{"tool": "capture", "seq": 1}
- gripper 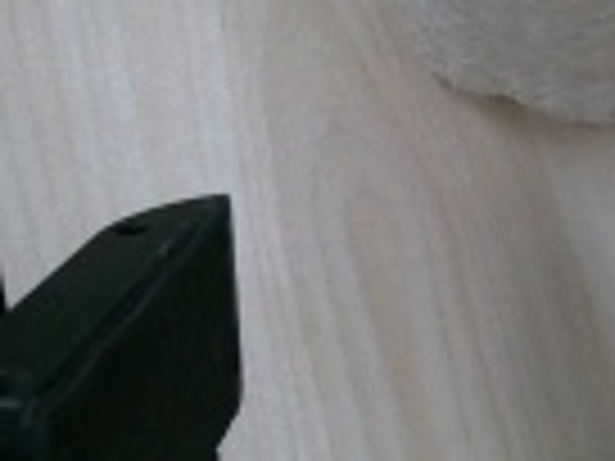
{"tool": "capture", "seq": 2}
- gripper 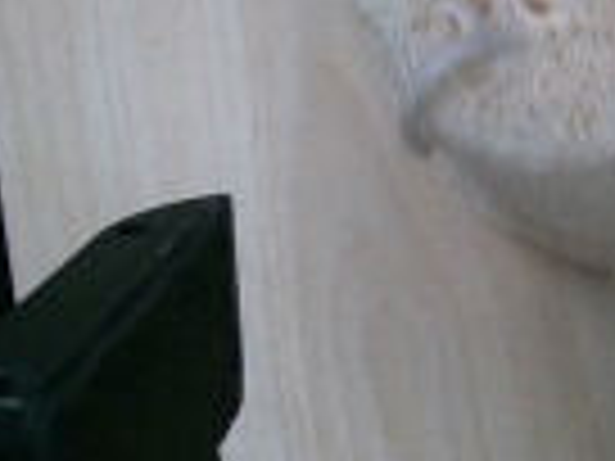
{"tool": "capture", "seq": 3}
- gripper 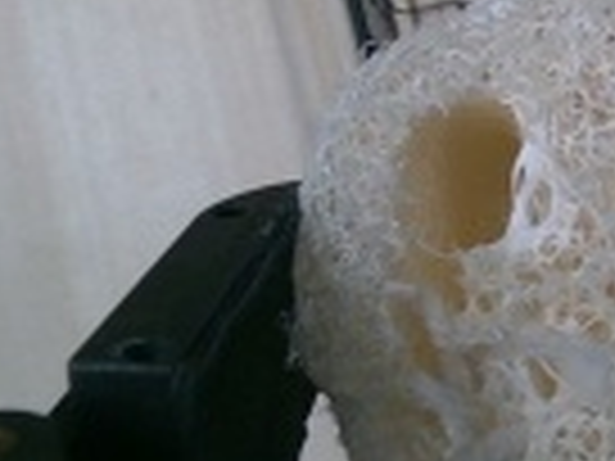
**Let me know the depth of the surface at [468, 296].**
About 8.2 cm.

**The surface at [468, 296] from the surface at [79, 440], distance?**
About 3.1 cm.

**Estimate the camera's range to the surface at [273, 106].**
About 27.5 cm.

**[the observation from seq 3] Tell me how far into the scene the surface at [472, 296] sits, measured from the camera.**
About 8.2 cm.

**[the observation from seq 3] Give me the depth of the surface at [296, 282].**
About 9.2 cm.

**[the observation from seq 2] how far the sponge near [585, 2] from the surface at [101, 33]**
About 13.4 cm.

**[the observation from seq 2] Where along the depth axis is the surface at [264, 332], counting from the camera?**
About 20.0 cm.

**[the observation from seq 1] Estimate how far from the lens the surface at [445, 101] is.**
About 19.2 cm.

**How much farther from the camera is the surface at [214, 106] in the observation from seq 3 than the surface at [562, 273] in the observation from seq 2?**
9.3 cm.

